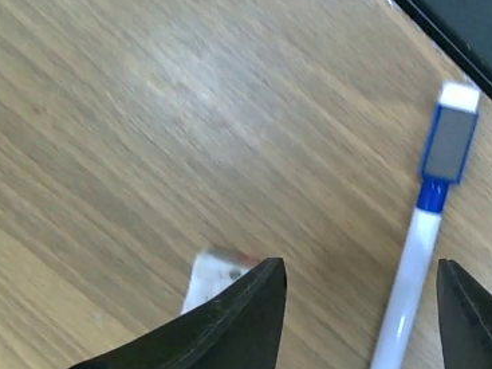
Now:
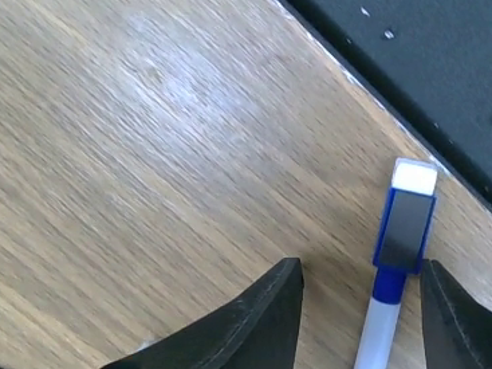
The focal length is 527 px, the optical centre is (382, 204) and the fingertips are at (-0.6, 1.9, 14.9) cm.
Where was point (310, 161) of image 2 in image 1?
[354, 80]
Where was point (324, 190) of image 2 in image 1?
[367, 107]
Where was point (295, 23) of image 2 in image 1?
out of view
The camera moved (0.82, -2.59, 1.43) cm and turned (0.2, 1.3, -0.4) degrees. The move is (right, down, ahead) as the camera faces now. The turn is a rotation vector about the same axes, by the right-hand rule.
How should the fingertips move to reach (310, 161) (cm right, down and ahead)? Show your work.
Same point in image 1: (354, 80)
Lens distortion: small
Corrected for the turn = (354, 80) rotated by (-0.2, -1.3, 0.4) degrees = (343, 82)
Shift in y = 82 - 161 = -79 px
Pixels from centre = 82 - 204 = -122 px
Depth = (focal length * move down - pixels from centre * move ahead) / shift = (527 * (-2.59) - (-122) * 1.43) / (-79) = (-1364.93 - (-174.46)) / (-79) = -1190.47 / (-79) = 15.1 cm
Right of the camera = (x - centre x) * depth / focal length = (310 - 382) * 15.1 / 527 = -2.1 cm
Down from the camera = (y - centre y) * depth / focal length = (161 - 204) * 15.1 / 527 = -1.2 cm
Offset = (right, down, depth) - fingertips = (-2.1, -1.2, 15.1) - (-0.6, 1.9, 14.9) = (-1.5, -3.1, 0.2) cm
Between the fingers? no
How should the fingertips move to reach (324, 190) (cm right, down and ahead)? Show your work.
Same point in image 1: (367, 107)
Lens distortion: small
Corrected for the turn = (367, 107) rotated by (-0.2, -1.3, 0.4) degrees = (356, 109)
Shift in y = 109 - 190 = -81 px
Pixels from centre = 109 - 204 = -95 px
Depth = (focal length * move down - pixels from centre * move ahead) / shift = (527 * (-2.59) - (-95) * 1.43) / (-81) = (-1364.93 - (-135.85)) / (-81) = -1229.08 / (-81) = 15.2 cm
Right of the camera = (x - centre x) * depth / focal length = (324 - 382) * 15.2 / 527 = -1.7 cm
Down from the camera = (y - centre y) * depth / focal length = (190 - 204) * 15.2 / 527 = -0.4 cm
Offset = (right, down, depth) - fingertips = (-1.7, -0.4, 15.2) - (-0.6, 1.9, 14.9) = (-1.1, -2.3, 0.3) cm
Between the fingers? no
